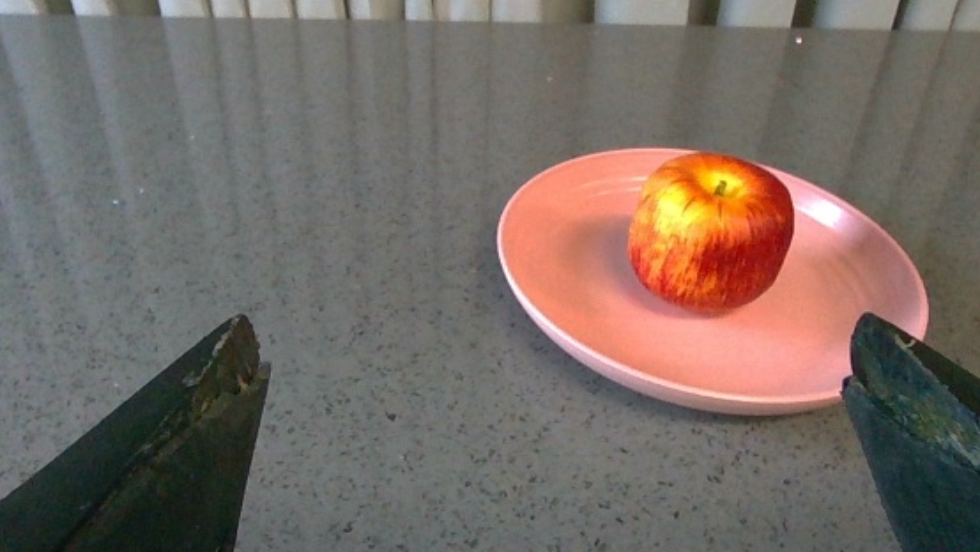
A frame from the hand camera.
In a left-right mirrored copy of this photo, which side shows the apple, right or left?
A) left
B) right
A) left

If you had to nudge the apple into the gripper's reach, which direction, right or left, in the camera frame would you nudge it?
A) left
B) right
A) left

